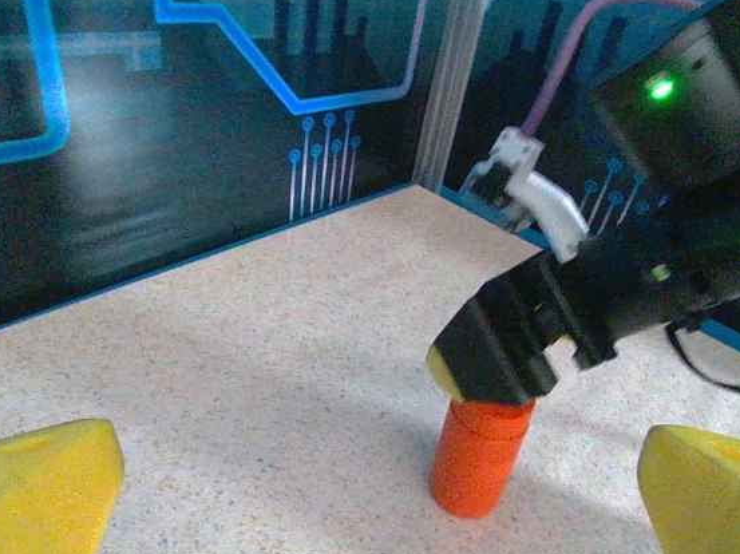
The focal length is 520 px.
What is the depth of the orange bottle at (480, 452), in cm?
34.2
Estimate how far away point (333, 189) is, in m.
0.750
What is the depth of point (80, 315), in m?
0.489
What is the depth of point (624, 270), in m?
0.254
